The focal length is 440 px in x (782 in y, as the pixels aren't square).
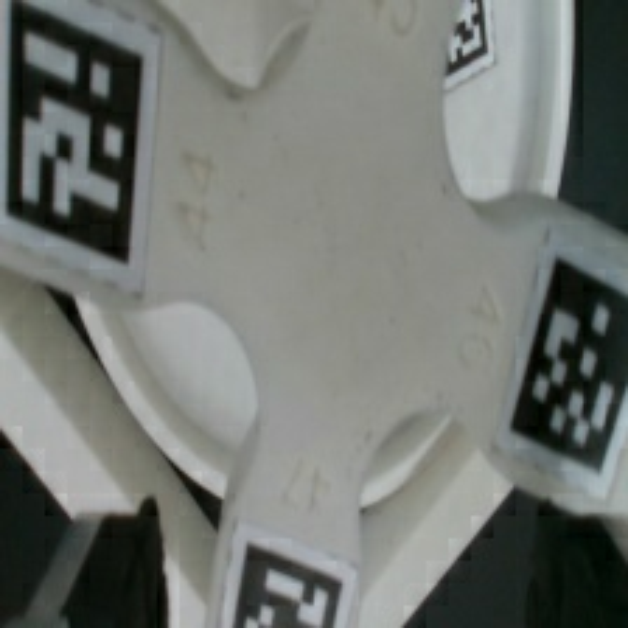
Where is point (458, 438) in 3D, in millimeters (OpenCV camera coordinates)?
(61, 32, 194)

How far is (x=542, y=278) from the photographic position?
76mm

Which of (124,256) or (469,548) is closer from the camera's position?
(124,256)

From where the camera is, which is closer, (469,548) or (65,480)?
(65,480)

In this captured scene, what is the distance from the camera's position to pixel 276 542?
8.7 cm

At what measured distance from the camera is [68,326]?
0.635 feet

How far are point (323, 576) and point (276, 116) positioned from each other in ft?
0.17

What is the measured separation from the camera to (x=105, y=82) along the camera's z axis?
0.236ft

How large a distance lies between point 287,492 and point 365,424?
1.7 cm

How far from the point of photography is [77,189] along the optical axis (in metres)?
0.08

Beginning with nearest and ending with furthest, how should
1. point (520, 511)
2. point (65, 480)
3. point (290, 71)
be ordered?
1. point (290, 71)
2. point (65, 480)
3. point (520, 511)

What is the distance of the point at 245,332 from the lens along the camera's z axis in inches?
3.13

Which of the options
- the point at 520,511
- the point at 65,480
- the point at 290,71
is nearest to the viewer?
the point at 290,71

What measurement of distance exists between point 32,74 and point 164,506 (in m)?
0.15

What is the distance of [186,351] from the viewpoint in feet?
0.65

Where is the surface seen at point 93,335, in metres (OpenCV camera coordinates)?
(-0.093, 0.006, 0.185)

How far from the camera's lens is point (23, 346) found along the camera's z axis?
6.73 inches

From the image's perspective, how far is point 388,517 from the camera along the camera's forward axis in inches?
8.19

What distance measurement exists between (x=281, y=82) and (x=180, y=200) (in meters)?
0.02

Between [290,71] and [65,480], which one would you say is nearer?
[290,71]

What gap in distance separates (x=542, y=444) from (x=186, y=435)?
156 mm

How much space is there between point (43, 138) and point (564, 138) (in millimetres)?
173

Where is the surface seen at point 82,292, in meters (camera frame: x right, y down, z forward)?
(-0.042, -0.002, 0.080)
